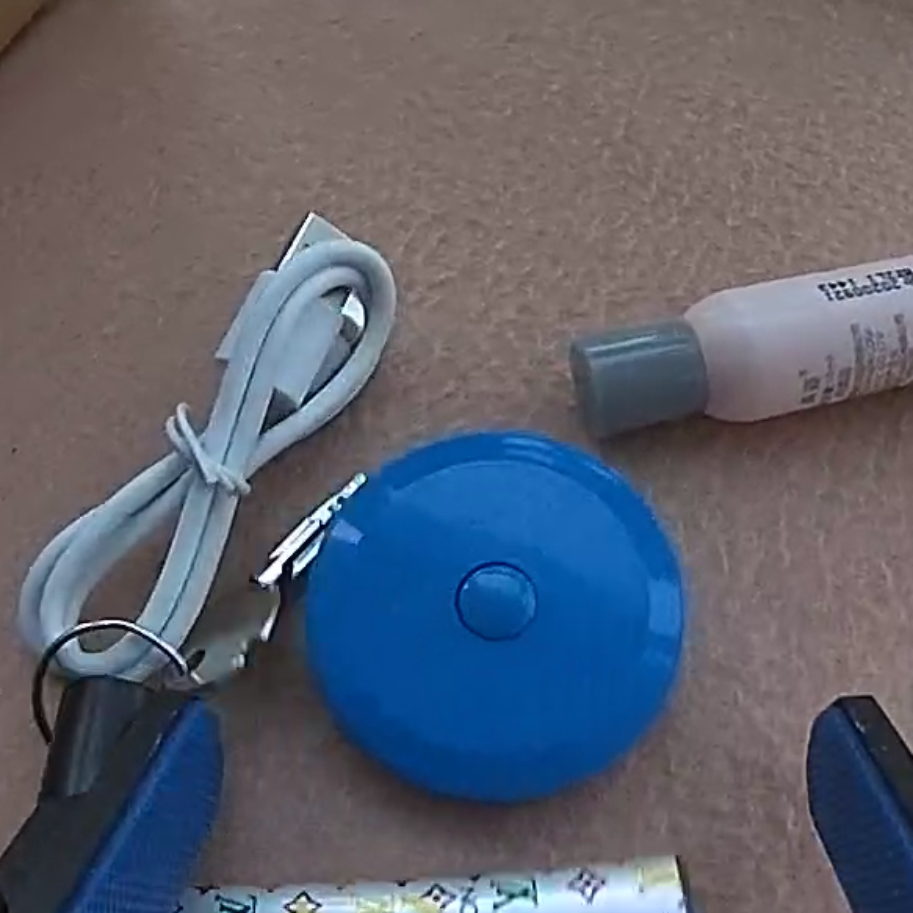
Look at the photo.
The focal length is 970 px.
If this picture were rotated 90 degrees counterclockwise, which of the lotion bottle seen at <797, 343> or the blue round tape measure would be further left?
The lotion bottle
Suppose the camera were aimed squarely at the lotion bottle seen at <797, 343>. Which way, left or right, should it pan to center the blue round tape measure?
Left
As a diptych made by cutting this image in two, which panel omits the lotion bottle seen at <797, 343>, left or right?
Left
